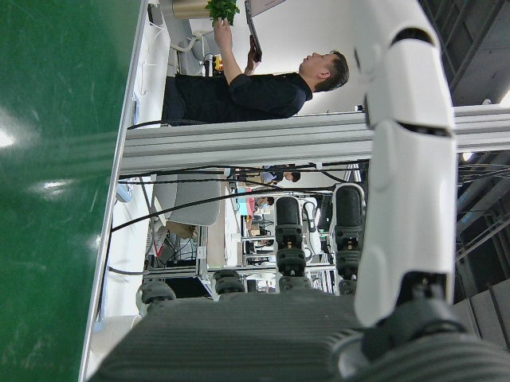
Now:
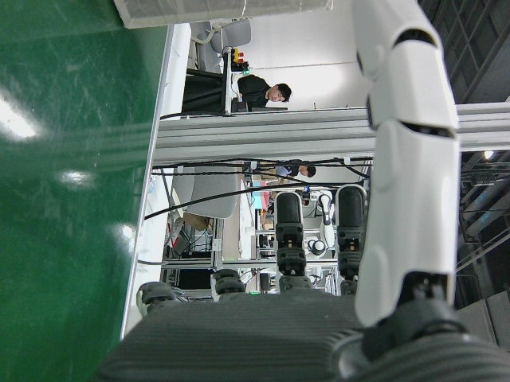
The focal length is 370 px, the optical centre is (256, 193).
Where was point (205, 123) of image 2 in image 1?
[179, 130]
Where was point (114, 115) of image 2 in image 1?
[78, 125]
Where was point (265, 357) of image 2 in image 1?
on the gripper
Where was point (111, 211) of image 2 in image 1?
[75, 220]
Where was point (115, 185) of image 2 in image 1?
[80, 194]
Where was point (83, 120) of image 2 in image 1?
[42, 129]
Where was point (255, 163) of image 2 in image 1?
[230, 169]
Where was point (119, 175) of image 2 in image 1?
[84, 184]
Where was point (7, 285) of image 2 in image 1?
out of view
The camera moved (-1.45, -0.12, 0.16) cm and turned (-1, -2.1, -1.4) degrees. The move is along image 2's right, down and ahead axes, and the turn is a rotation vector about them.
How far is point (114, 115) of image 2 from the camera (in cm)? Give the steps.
In image 1: (78, 125)
Lens distortion: small
With the camera's turn undone = (78, 125) rotated by (1, 2.1, 1.4) degrees = (96, 115)
Parallax in x = 96 − 114 = -18 px
Pixels from centre = 96 − 256 = -160 px
Depth = (focal length × move right − pixels from centre × move ahead) / parallax = (370 × (-1.45) − (-160) × 0.16) / (-18) = (-536.5 − (-25.6)) / (-18) = -510.9 / (-18) = 28.4 cm
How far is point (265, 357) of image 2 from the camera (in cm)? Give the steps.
In image 1: it moves with the camera, so can't triangulate
Estimated depth ≈ 7.2 cm
